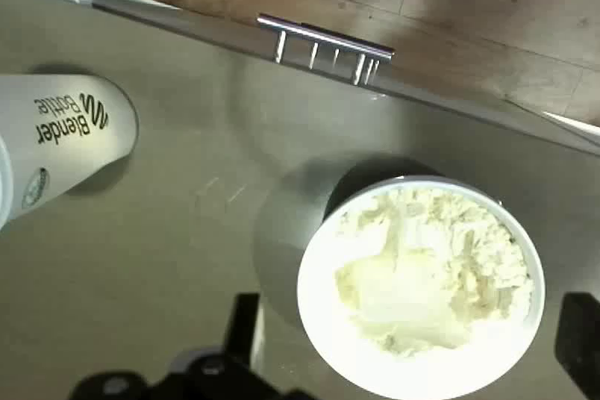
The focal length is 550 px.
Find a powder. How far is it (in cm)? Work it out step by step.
Position in the image: (439, 284)
Edge pixels: (339, 297), (513, 239)
Apparent size = √((513 - 339)² + (297 - 239)²) = 183 px
Actual size ≈ 12.1 cm
Distance from the camera = focal length · actual size / apparent size = 550 · 12.1 / 183 = 36.4 cm
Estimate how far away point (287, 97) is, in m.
0.402
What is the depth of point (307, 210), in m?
0.431
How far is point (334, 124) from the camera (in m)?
0.404
